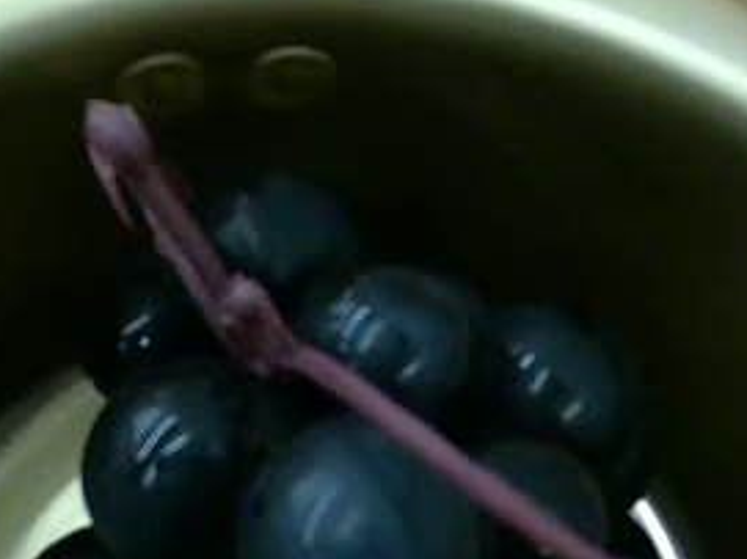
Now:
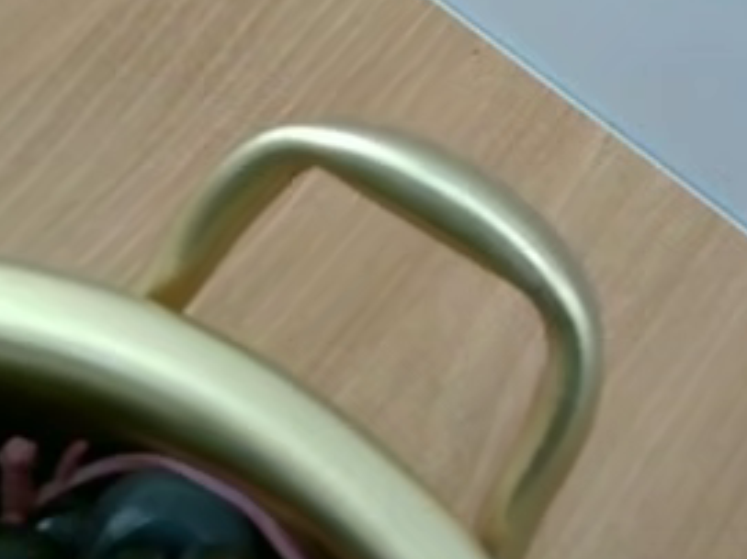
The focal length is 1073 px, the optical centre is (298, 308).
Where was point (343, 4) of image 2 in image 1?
out of view
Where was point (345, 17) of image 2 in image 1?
out of view
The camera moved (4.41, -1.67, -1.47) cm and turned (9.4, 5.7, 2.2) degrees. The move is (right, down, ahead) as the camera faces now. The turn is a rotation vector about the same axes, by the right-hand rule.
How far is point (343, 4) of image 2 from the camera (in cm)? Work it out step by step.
Match in image 1: out of view, so can't triangulate
Depth ~ 23.8 cm
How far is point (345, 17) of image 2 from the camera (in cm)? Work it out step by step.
Match in image 1: out of view, so can't triangulate
Depth ~ 23.7 cm
